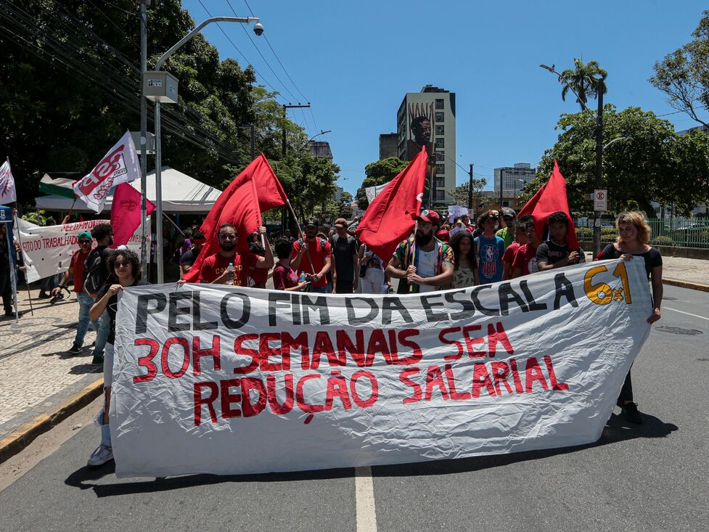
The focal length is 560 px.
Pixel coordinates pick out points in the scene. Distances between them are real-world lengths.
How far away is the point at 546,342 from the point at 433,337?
0.92 m

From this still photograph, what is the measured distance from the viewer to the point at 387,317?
4412mm

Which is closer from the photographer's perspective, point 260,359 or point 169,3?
point 260,359

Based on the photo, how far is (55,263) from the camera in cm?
1045

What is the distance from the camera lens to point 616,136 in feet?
107

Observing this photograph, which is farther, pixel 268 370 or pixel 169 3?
pixel 169 3

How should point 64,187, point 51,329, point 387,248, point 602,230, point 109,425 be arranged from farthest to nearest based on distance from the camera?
point 602,230 > point 64,187 > point 51,329 > point 387,248 > point 109,425

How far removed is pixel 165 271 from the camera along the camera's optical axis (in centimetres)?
2011

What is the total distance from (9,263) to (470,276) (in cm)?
836

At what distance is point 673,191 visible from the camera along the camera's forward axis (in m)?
32.7

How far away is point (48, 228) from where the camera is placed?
34.2 ft

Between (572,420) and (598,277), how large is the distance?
1.26m

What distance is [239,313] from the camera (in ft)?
14.0

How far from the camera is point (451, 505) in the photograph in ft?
11.2

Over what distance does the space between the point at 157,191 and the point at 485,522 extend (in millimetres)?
10817

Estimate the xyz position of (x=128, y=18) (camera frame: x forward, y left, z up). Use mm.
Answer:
(21344, 8498, 9320)

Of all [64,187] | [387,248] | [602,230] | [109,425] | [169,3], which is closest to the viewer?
[109,425]

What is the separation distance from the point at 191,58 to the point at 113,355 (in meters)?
24.7

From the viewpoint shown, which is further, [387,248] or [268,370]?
[387,248]

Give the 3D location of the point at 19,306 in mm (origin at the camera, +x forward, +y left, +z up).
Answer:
(12161, 7169, -872)

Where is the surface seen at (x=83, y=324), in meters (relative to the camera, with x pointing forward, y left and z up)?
(7.62, 3.65, -0.78)

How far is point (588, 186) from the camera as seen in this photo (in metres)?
33.2

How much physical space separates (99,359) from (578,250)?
5894mm
